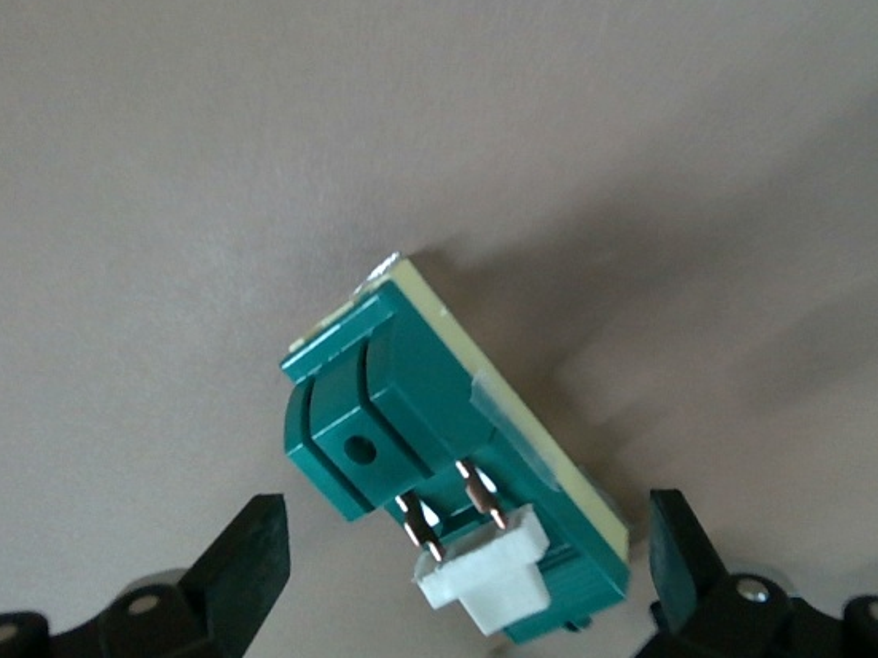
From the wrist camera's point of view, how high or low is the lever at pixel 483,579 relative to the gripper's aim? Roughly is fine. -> 0.02 meters down
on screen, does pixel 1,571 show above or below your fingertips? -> below
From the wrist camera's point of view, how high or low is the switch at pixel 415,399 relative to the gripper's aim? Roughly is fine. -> 0.03 meters up
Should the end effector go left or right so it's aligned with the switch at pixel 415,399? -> left
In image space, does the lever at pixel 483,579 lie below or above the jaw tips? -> below
